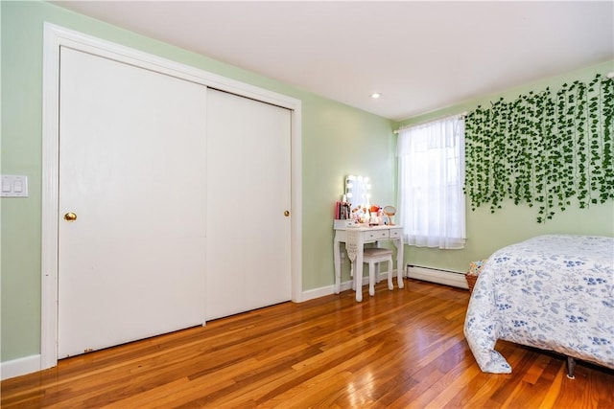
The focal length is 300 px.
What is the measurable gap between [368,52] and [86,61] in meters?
2.04

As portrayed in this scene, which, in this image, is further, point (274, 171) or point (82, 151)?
point (274, 171)

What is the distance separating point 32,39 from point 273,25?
58.4 inches

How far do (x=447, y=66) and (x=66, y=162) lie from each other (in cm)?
306

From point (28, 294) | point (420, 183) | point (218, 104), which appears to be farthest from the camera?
point (420, 183)

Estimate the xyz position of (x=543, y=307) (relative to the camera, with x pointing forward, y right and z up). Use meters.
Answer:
(1.75, 1.40, -0.61)

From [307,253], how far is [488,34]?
7.95ft

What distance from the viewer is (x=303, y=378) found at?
1.70 metres

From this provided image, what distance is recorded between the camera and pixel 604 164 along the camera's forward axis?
101 inches

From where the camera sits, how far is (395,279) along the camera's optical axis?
3.99 metres

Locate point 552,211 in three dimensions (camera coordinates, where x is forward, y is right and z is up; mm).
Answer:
(2887, 2386, -65)

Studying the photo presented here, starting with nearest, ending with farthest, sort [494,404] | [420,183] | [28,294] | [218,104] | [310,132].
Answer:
1. [494,404]
2. [28,294]
3. [218,104]
4. [310,132]
5. [420,183]

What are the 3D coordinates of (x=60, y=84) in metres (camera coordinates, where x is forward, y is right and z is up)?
(1.91, -1.58, 0.77)

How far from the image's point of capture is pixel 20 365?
5.71ft

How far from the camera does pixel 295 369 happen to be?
1.80 meters

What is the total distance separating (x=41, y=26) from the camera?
1.83 meters

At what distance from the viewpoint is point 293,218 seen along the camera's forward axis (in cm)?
311

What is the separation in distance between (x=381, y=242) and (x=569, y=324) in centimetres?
235

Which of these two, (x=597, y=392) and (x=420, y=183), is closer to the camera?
(x=597, y=392)

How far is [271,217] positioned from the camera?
9.77 feet

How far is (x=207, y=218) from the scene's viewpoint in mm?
2553

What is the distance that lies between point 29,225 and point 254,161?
66.0 inches

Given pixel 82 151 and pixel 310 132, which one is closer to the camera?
pixel 82 151
